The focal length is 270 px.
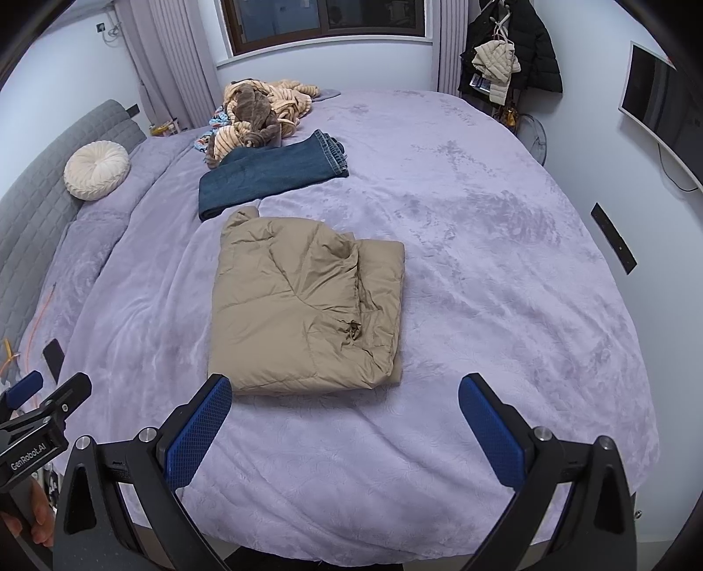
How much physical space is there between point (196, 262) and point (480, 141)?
3.237 ft

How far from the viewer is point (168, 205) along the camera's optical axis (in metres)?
0.693

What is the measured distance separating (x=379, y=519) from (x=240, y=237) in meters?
0.496

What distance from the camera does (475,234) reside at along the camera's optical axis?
525mm

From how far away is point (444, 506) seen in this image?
0.269 meters

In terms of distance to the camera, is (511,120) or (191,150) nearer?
(191,150)

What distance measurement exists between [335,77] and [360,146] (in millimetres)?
1234

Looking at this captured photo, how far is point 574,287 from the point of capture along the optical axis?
41.2cm

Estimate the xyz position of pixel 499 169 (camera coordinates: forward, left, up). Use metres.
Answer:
(0.661, -0.484, 0.400)

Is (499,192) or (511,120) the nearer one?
(499,192)

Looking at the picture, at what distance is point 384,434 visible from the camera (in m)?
0.345

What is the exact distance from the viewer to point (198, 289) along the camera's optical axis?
518 mm

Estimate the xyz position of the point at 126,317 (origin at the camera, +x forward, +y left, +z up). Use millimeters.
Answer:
(486, 513, -44)

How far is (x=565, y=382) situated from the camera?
32.6 cm

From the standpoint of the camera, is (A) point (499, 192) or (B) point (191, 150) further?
(B) point (191, 150)

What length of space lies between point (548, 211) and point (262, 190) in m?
0.773

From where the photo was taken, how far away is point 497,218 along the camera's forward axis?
21.50 inches
